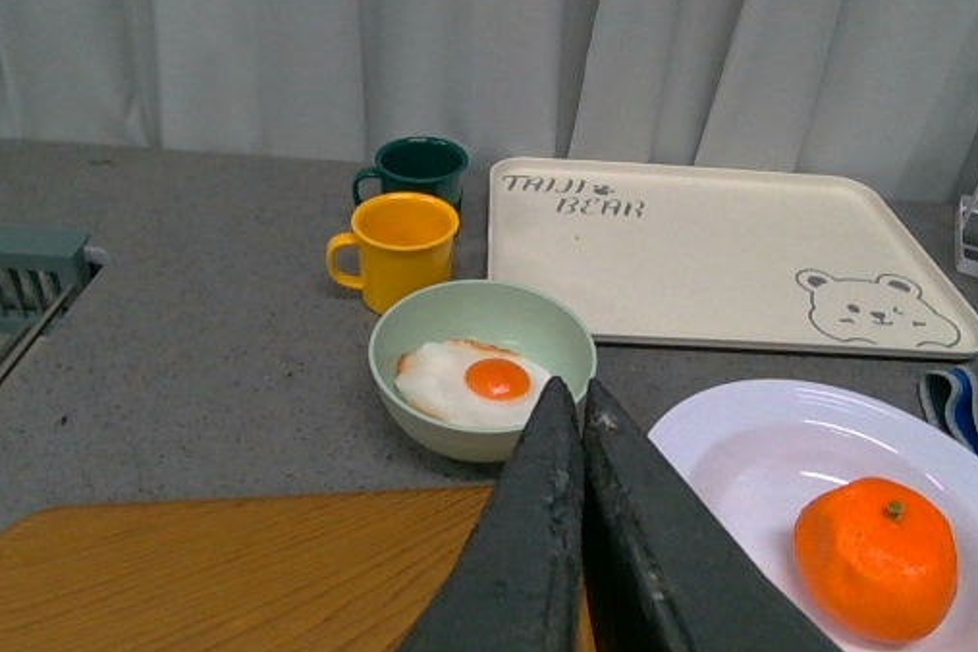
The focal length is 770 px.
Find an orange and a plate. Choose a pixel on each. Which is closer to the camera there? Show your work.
Orange: pixel (872, 543), depth ≈ 34.7 cm
Plate: pixel (757, 446), depth ≈ 45.1 cm
Compare the depths: 34.7 < 45.1
Answer: orange
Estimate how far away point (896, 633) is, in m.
0.342
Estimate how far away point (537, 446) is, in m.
0.082
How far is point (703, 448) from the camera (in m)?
0.434
